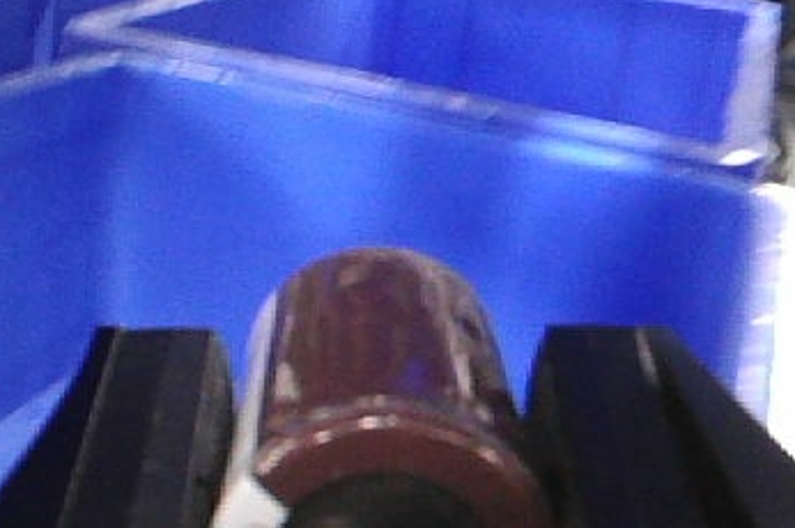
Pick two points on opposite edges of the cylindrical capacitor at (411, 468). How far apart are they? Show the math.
Actual size ≈ 2.5 cm
Opposite edges: (228, 468), (529, 468)
Apparent size = 529 − 228 = 301 px
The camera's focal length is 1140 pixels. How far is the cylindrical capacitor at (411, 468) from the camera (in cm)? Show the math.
Depth = focal length × actual size / apparent size = 1140 × 2.5 / 301 = 9.5 cm
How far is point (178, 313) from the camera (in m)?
0.589
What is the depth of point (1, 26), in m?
0.704
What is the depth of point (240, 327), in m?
0.574
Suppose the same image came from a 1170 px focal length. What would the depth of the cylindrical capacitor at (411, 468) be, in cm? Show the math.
Depth = focal length × actual size / apparent size = 1170 × 2.5 / 301 = 9.7 cm
